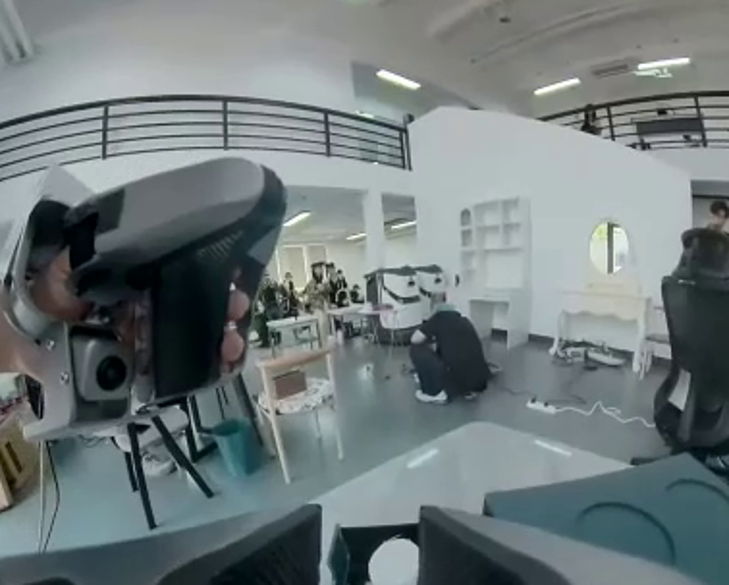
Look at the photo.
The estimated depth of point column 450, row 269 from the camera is 4.55 m.
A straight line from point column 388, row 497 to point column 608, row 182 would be 3.90 m long.
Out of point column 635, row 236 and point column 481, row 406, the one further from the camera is point column 635, row 236.
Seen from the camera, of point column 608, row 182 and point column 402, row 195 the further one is point column 402, row 195.
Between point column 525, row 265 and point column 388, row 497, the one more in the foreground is point column 388, row 497.
